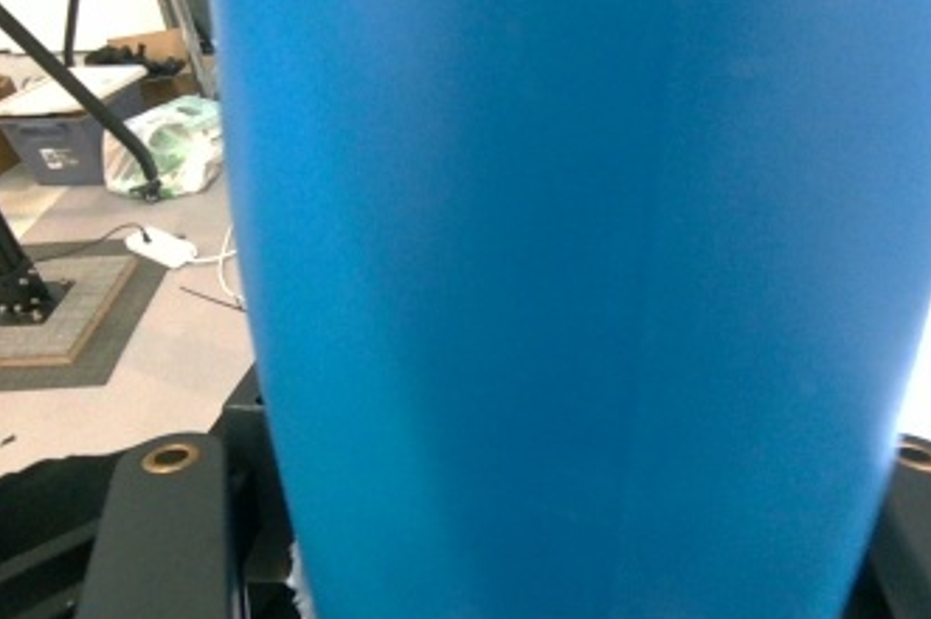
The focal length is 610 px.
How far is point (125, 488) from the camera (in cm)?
7.7
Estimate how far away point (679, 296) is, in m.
0.047
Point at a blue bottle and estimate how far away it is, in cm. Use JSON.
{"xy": [597, 178], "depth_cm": 4.4}
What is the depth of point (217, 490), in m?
0.077
